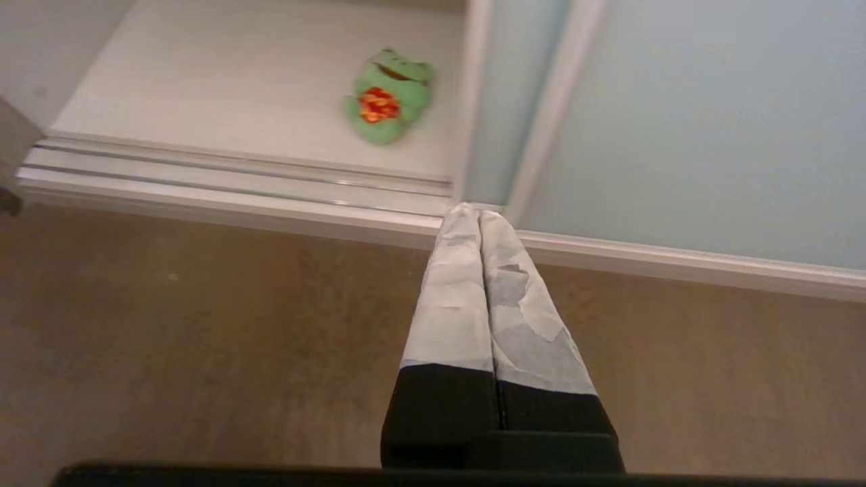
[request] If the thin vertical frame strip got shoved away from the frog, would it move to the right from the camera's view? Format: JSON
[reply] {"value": "yes"}
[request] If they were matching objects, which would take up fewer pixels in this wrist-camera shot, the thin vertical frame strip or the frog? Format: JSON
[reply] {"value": "the frog"}
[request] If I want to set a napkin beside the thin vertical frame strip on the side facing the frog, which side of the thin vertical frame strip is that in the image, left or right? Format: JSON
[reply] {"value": "left"}
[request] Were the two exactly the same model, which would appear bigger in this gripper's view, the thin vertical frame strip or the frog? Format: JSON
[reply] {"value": "the thin vertical frame strip"}
